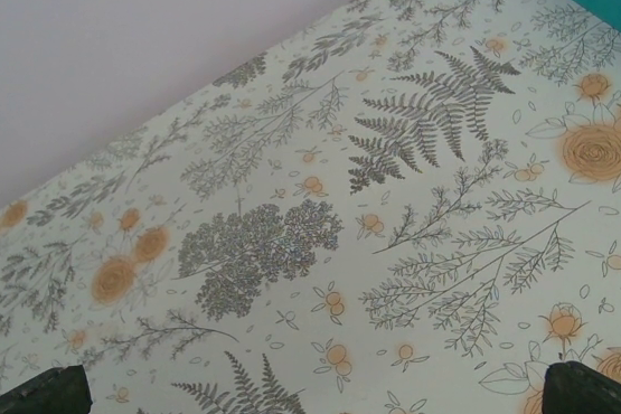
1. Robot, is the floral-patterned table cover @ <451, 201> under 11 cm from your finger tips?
no
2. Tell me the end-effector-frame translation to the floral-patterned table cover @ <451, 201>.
right 9.5 cm, down 5.8 cm, forward 23.1 cm
